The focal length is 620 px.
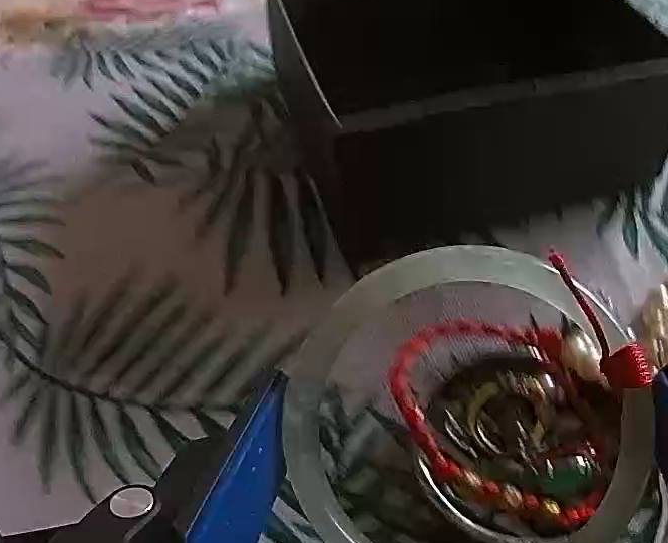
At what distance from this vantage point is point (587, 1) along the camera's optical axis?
0.711 ft

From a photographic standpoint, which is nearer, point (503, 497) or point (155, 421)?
point (503, 497)

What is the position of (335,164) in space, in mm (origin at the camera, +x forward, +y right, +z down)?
(165, 0, -29)

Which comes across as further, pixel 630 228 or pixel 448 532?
pixel 630 228

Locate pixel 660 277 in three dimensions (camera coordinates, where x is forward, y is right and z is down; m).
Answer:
(0.185, 0.108, 0.003)

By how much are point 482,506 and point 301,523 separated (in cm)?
4.6

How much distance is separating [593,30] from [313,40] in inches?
4.65

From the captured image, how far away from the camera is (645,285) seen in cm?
18.4

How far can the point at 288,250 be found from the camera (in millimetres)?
206

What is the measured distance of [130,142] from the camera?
25.2 centimetres

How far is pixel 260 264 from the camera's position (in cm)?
20.4

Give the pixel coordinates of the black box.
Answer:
(475, 78)

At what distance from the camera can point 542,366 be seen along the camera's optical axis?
160 millimetres

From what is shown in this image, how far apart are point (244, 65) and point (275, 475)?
221 millimetres

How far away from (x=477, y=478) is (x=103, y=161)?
19.2 centimetres

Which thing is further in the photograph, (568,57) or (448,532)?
(568,57)

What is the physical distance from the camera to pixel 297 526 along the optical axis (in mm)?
148

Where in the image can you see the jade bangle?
(327, 505)

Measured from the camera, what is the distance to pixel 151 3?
949 millimetres
